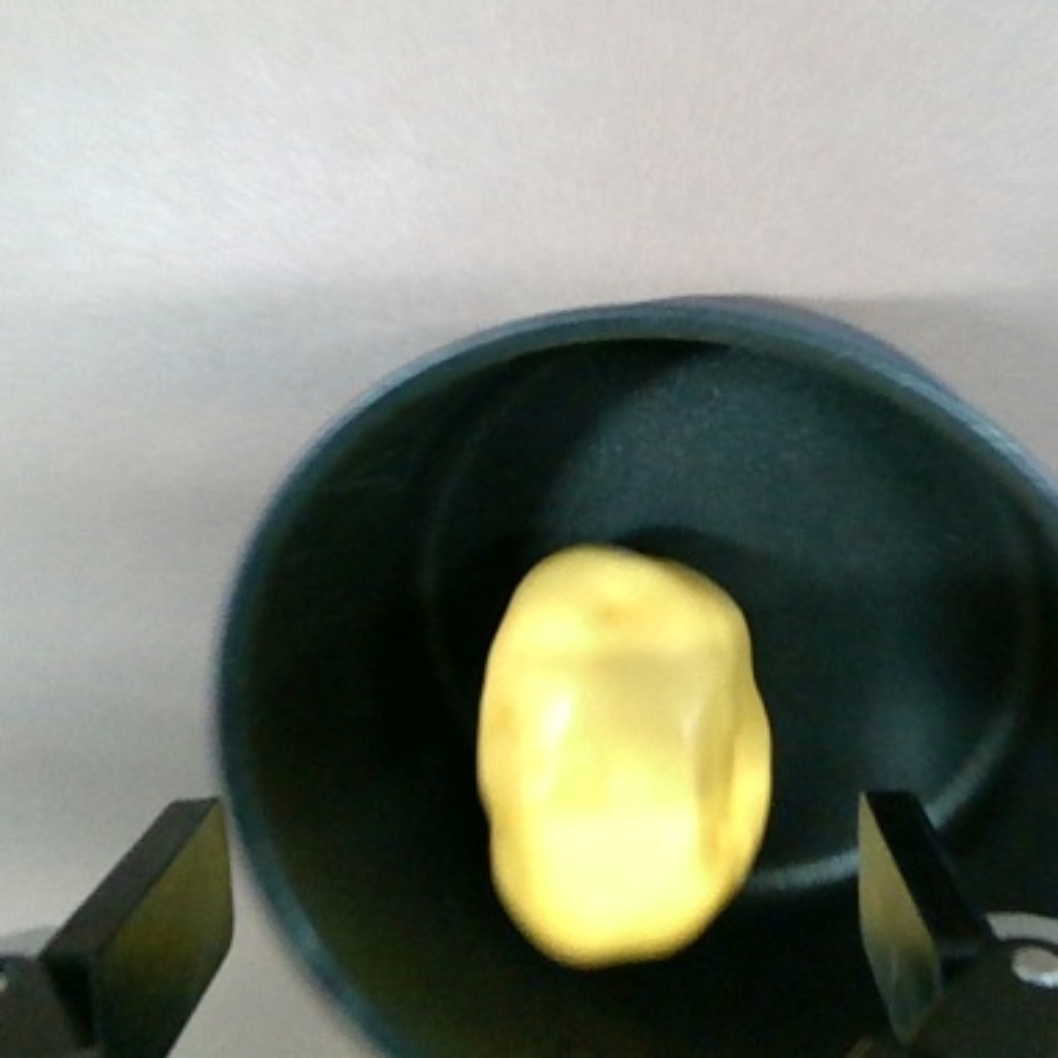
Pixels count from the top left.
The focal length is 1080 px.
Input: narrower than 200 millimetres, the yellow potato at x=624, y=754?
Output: yes
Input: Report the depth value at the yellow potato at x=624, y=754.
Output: about 228 millimetres
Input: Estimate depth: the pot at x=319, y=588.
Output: about 222 millimetres
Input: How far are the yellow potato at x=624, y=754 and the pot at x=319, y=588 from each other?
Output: about 73 millimetres
